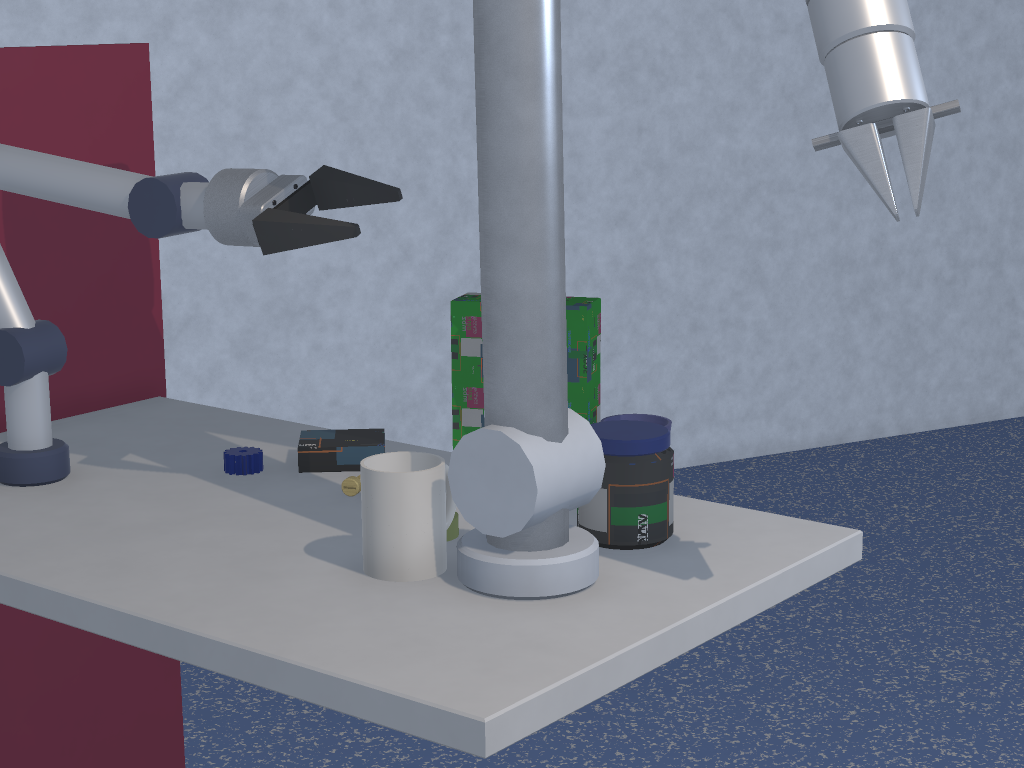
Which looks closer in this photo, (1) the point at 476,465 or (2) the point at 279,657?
(2) the point at 279,657

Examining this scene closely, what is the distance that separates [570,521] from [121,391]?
74.4 cm

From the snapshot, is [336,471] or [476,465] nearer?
[476,465]

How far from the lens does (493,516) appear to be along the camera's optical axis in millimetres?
1476

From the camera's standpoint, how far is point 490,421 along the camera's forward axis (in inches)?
58.39

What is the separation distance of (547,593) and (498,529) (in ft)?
0.217

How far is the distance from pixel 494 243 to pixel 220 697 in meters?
2.329

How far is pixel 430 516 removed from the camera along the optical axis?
4.993 ft

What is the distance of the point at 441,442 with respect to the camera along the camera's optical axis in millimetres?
4897

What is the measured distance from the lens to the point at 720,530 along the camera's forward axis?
5.456ft

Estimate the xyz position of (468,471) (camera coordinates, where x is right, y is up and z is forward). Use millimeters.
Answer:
(-36, -73, 1484)

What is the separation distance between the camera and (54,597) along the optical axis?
1.516 m

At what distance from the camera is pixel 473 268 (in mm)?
4845

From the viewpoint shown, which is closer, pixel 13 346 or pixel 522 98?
pixel 522 98

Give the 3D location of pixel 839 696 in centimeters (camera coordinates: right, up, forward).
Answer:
(65.1, -62.1, 355.6)

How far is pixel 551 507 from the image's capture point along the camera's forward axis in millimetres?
1472

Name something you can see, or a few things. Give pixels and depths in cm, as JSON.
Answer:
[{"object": "bolt", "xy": [351, 485], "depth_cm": 178.3}, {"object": "gear", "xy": [243, 461], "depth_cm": 186.6}]

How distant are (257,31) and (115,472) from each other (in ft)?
8.995
